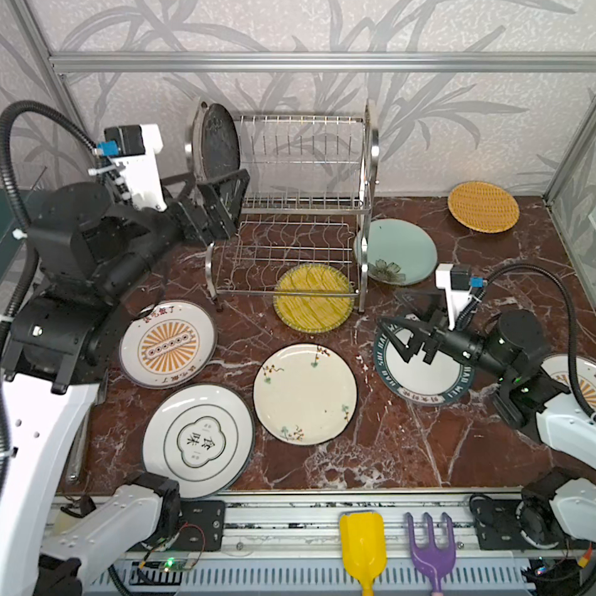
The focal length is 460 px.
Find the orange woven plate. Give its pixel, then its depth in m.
(486, 209), 1.215 m
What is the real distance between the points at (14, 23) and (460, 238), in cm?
106.5
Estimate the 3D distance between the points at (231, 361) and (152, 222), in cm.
54.1
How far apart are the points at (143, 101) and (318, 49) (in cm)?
41.6
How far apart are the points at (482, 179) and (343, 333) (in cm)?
61.1
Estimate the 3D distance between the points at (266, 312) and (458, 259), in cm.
47.8
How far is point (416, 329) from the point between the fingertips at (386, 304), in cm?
9.5
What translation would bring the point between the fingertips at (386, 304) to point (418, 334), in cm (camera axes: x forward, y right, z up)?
-8.8, 3.1, -3.0
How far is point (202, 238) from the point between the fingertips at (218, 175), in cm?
11.1
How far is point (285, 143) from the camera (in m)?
1.154
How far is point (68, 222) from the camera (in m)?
0.384
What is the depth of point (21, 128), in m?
0.923
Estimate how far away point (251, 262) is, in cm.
112.0
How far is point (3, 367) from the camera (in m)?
0.393
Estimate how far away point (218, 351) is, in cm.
95.4
